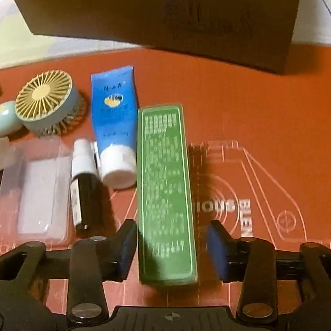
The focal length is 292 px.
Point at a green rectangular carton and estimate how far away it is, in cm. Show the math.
Location: (166, 194)
Opposite edges: (137, 197), (191, 194)
Apparent size = sqrt((191 - 137)^2 + (197 - 194)^2) = 54 px
Real size ≈ 2.7 cm
Distance = focal length * real size / apparent size = 292 * 2.7 / 54 = 14.6 cm
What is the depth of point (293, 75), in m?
0.271
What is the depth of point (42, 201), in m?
0.228
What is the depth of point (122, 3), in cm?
26.2
